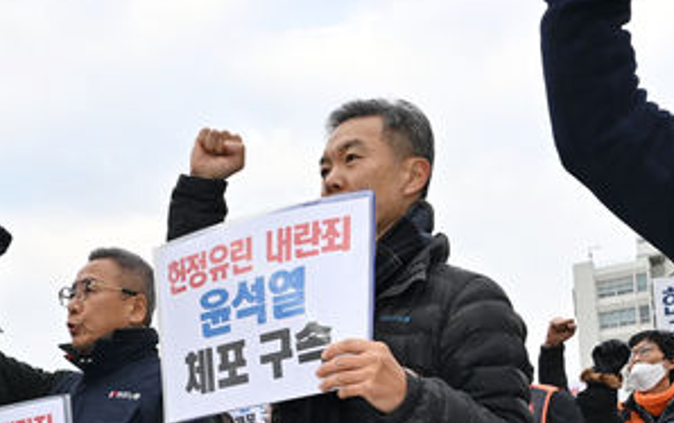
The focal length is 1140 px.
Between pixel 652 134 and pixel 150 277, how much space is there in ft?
9.28

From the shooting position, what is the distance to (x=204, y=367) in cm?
287

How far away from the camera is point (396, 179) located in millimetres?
3016

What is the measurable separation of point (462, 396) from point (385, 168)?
2.44 feet

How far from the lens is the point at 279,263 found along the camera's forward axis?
9.01ft

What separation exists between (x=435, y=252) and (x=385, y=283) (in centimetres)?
18

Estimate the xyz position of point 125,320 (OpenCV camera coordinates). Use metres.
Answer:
(-0.76, 0.40, 4.33)

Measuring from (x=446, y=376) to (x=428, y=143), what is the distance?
26.8 inches

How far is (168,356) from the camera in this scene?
2991mm

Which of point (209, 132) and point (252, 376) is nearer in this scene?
point (252, 376)

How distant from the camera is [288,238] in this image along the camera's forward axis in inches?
108

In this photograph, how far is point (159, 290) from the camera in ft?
10.1

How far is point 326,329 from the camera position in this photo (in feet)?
8.41

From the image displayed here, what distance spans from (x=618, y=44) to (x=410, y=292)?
1.10 metres

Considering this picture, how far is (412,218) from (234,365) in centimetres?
60

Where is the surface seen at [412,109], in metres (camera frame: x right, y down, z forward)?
(0.21, -0.27, 3.11)

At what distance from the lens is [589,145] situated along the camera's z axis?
1.91m

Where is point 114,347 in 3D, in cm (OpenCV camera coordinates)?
(-78, 49, 423)

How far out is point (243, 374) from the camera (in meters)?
2.73
